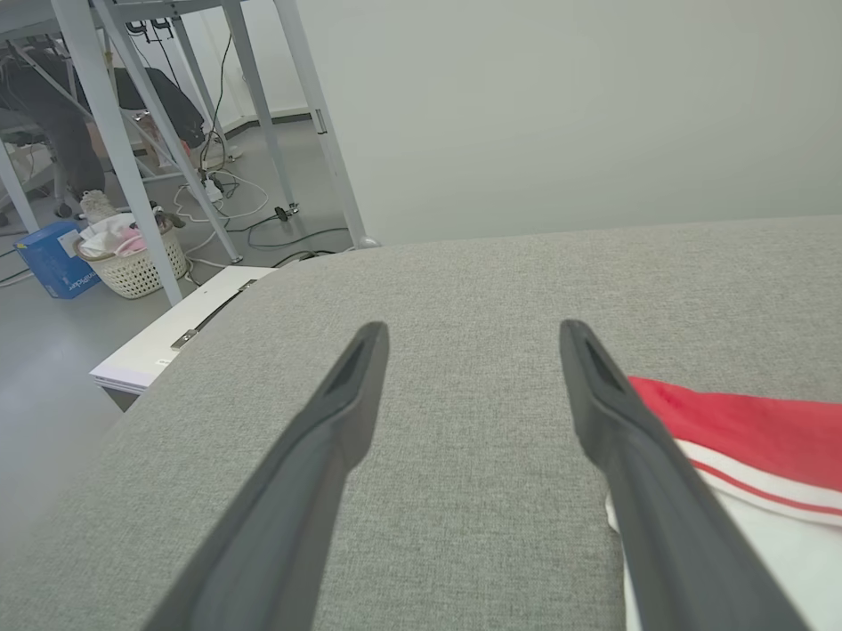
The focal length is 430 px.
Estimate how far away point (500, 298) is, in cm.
33.9
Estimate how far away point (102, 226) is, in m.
1.32
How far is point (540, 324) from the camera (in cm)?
30.5
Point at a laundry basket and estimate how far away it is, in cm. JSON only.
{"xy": [125, 272], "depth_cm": 122.0}
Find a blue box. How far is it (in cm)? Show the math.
Pixel: (67, 277)
Opposite edges: (42, 228), (75, 295)
Span in pixels = √((75 - 42)² + (295 - 228)²) = 75 px
Actual span ≈ 22.4 cm
Depth = focal length · actual span / span in pixels = 430 · 22.4 / 75 = 128.4 cm
